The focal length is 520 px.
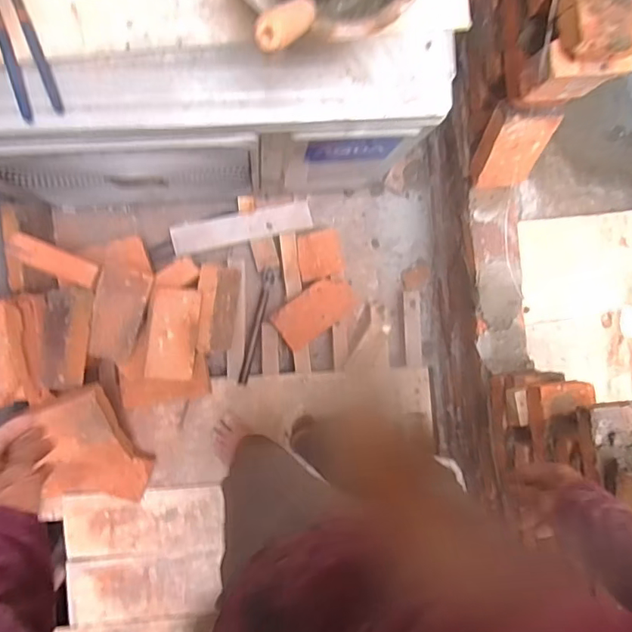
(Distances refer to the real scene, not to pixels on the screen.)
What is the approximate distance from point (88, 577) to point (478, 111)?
126.5cm

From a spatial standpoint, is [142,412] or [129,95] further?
[142,412]

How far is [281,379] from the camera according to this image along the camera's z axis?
3.981 feet

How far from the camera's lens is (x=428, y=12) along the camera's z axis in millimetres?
729

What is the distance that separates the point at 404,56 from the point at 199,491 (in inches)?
38.25

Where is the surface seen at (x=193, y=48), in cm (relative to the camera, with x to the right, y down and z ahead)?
(-16.6, -36.5, 70.3)

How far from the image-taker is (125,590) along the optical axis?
1.148 metres

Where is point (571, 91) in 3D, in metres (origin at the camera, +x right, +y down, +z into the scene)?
(0.387, -0.340, 0.782)

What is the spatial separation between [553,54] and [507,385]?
53.8 cm

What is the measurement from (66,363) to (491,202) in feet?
2.873

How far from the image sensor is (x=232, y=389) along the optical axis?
1.192 m

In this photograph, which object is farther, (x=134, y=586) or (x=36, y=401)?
(x=134, y=586)

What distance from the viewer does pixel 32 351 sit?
1.005m

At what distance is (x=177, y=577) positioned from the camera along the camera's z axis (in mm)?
1175

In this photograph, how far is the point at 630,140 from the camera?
1177 mm

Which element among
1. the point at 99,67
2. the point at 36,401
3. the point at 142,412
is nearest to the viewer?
the point at 99,67

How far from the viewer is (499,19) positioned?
0.854m

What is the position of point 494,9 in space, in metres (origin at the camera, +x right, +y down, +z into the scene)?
(0.298, -0.513, 0.865)

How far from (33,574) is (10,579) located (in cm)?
2.7

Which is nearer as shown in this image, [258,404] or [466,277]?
[466,277]

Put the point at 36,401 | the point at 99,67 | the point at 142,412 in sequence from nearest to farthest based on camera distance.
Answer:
the point at 99,67
the point at 36,401
the point at 142,412

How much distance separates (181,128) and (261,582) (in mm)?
589

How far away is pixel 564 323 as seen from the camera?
115.5cm
